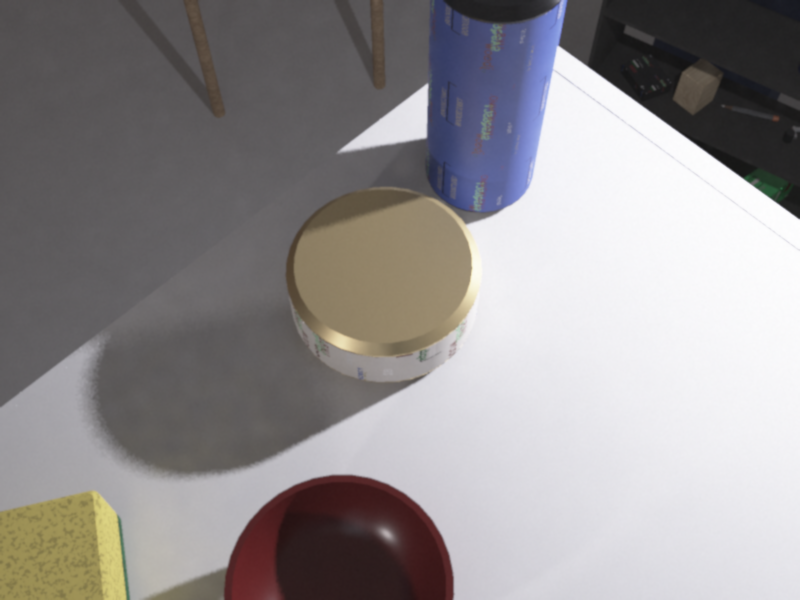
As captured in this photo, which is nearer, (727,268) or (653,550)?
(653,550)

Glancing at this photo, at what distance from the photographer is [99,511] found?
1.236ft

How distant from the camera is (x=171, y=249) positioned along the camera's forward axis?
212.8 cm

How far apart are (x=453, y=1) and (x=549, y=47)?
0.150 feet

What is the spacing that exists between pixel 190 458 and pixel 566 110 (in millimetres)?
256

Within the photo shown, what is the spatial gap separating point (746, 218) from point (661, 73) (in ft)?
5.442

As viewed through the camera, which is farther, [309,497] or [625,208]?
[625,208]

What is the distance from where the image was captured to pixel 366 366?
421 mm

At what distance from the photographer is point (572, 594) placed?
0.394 m

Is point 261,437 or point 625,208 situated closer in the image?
point 261,437

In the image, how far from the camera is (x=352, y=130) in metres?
2.279

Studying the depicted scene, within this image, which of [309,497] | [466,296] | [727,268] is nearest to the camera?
[309,497]

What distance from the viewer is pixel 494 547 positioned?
1.324 feet

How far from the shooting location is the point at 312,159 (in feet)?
7.349

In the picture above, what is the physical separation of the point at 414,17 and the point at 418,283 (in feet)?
7.010

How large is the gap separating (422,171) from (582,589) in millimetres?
213

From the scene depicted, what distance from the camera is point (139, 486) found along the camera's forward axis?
0.417 meters

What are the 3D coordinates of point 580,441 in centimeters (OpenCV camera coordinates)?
(7.7, 6.1, 42.5)

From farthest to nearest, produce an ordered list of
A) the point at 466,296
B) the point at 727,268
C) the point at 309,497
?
the point at 727,268
the point at 466,296
the point at 309,497

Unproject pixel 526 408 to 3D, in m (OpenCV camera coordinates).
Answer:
(0.055, 0.047, 0.432)

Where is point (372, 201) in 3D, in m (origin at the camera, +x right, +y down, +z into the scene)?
(-0.012, -0.044, 0.443)

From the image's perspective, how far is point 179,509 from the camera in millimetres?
412

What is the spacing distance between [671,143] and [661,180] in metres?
0.024
